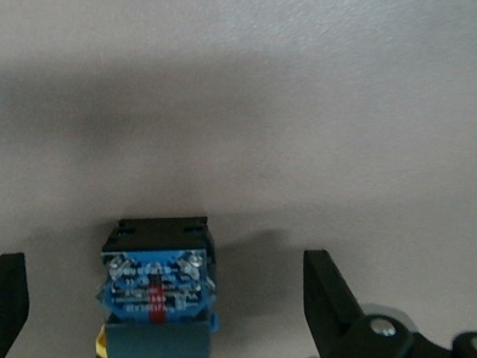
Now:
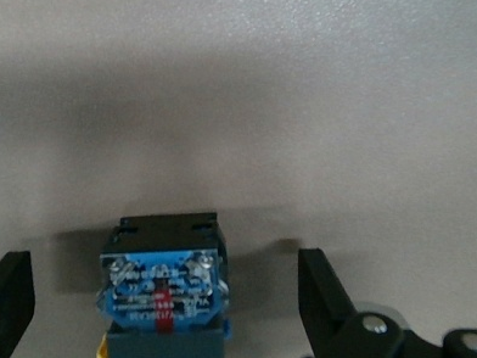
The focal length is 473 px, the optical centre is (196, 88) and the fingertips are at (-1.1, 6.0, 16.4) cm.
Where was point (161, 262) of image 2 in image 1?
[155, 260]
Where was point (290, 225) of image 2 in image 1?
[283, 220]
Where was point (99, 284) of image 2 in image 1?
[99, 278]
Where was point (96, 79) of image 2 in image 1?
[100, 94]
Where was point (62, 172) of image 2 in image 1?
[68, 177]
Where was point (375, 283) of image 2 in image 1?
[369, 277]
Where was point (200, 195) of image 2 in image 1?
[192, 200]
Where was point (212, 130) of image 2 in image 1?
[205, 141]
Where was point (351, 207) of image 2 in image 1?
[345, 205]
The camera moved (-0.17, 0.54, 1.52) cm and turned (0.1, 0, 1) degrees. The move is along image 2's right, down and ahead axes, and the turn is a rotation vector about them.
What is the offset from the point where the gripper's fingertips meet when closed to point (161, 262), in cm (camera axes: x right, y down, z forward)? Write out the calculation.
In image 1: (155, 260)
Lens distortion: small
Without the rotation = (155, 260) rotated by (-0.1, 0, -1) degrees = (158, 262)
Parallax in x = 158 - 161 = -3 px, too small to triangulate
Depth by eye ≈ 12.2 cm
Right of the camera = (x - centre x) × depth / focal length = (161 - 196) × 12.2 / 473 = -0.9 cm
Down from the camera = (y - centre y) × depth / focal length = (262 - 88) × 12.2 / 473 = 4.5 cm
Offset = (right, down, depth) - fingertips = (-0.9, 4.5, 12.2) - (-1.1, 6.0, 16.4) = (0.2, -1.5, -4.2) cm
Would the fingertips close on that exact spot? no
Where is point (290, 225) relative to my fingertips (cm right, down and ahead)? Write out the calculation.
In image 1: (283, 220)
Lens distortion: too large to triangulate
Depth by eye ≈ 14.7 cm
Right of the camera = (x - centre x) × depth / focal length = (290 - 196) × 14.7 / 473 = 2.9 cm
Down from the camera = (y - centre y) × depth / focal length = (225 - 88) × 14.7 / 473 = 4.3 cm
Offset = (right, down, depth) - fingertips = (2.9, 4.3, 14.7) - (-1.1, 6.0, 16.4) = (4.0, -1.7, -1.7) cm
Would the fingertips close on that exact spot? no
